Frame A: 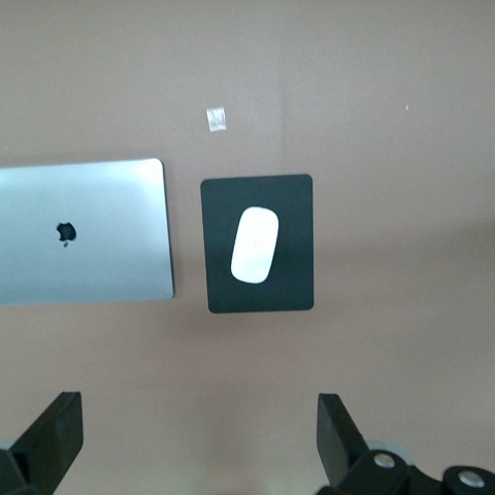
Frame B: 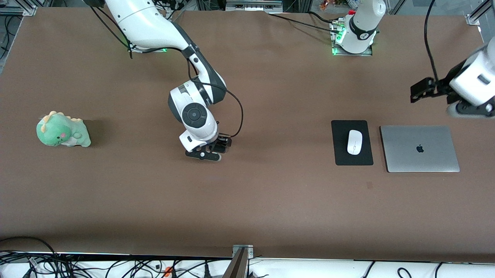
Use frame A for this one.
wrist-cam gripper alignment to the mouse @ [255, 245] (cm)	right: 5.3, up: 3.4
